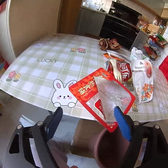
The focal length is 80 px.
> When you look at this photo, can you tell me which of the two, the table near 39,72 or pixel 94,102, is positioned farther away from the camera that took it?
table near 39,72
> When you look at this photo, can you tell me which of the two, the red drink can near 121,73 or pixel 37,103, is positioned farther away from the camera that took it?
red drink can near 121,73
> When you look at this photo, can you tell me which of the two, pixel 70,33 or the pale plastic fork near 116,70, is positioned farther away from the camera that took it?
pixel 70,33
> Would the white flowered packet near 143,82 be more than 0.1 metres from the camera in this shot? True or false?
True.
